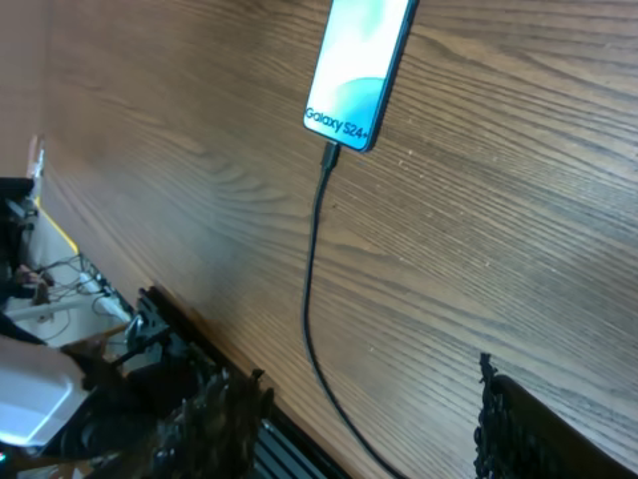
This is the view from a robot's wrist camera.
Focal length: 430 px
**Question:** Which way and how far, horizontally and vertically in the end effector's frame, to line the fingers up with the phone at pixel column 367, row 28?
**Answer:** left by 0.7 cm, up by 8.0 cm

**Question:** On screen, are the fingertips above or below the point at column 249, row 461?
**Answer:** above

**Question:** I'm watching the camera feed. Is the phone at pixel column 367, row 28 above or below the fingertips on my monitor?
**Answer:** above

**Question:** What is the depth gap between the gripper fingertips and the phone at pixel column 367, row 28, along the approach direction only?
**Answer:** approximately 28.6 cm

